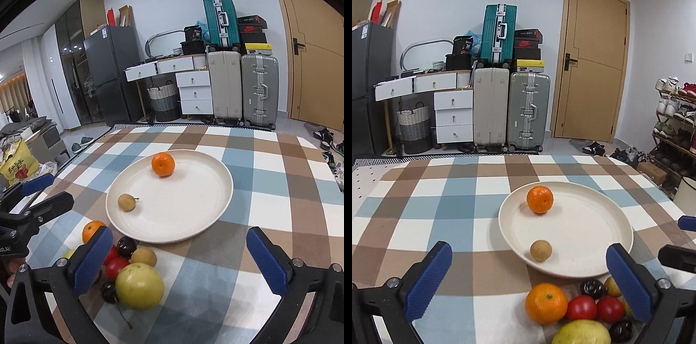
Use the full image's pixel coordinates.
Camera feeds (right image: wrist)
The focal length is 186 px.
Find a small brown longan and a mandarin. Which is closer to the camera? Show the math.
Small brown longan: pixel (540, 250), depth ≈ 25.5 cm
Mandarin: pixel (540, 198), depth ≈ 34.8 cm
Depths: 25.5 < 34.8
Answer: small brown longan
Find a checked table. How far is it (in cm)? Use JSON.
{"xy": [419, 211], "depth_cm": 33.7}
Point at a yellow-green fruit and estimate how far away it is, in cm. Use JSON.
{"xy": [580, 343], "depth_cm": 12.5}
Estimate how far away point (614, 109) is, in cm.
243.6
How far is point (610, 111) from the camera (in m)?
2.444
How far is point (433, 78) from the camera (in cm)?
144.3
